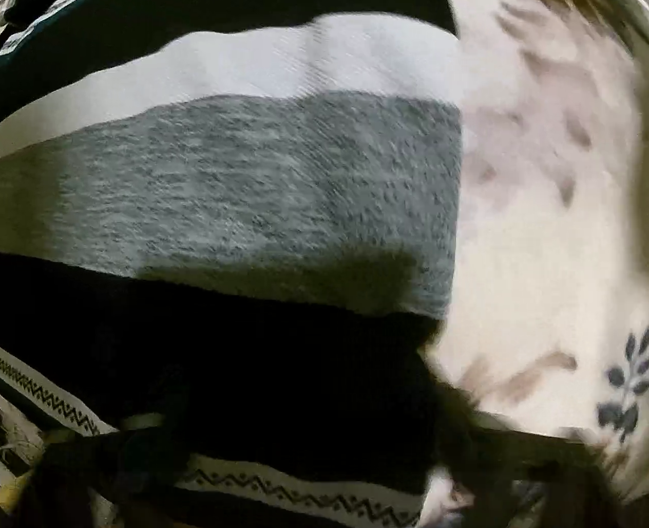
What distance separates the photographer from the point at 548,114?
8.6 cm

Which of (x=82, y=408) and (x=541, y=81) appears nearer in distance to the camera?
(x=541, y=81)

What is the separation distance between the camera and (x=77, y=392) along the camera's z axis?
106mm

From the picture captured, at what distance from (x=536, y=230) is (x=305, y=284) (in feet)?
0.269

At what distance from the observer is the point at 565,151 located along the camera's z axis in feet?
0.291

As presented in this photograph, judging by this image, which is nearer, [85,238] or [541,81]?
[541,81]

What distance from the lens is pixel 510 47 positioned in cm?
7.9

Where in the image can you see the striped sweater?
(211, 193)

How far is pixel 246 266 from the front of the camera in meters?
0.098

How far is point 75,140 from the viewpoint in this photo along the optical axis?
9.7cm

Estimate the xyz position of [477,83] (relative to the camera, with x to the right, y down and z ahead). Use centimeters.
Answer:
(5.2, -6.1, 8.4)

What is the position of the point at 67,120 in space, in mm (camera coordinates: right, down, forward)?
(-113, -65, 94)

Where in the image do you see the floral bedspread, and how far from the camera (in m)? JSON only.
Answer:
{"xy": [570, 234], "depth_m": 0.091}

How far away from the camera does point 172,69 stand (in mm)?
87

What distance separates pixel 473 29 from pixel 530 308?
0.100m

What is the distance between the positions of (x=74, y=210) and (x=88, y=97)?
0.163 feet

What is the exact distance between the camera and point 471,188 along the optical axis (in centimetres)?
9.4

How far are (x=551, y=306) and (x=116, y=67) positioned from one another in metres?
0.191
